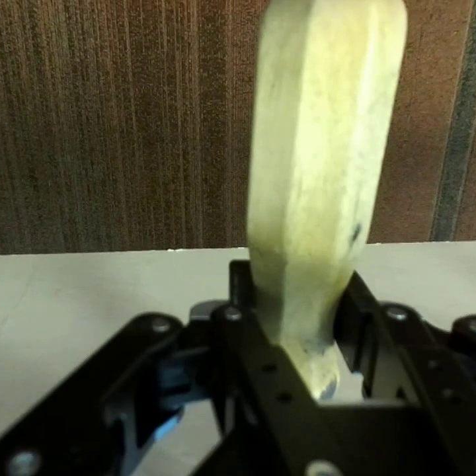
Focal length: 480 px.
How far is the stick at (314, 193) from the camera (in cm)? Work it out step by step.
Physical size ~ 3.3 cm
Endpoints: (248, 186), (374, 201)
Size in the image = sqrt((374 - 248)**2 + (201 - 186)**2) = 127 px
Depth = focal length * physical size / size in the image = 480 * 3.3 / 127 = 12.5 cm
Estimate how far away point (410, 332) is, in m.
0.118
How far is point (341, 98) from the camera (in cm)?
10.9
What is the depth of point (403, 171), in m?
1.072
